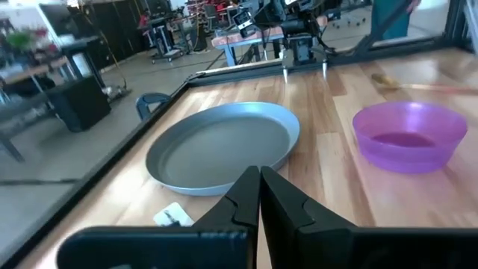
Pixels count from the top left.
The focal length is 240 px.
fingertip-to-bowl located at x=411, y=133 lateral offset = 9.1 inches right
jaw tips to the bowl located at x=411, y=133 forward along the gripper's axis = 8.9 inches
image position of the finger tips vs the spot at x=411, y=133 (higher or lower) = lower
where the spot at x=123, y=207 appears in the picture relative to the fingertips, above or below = below
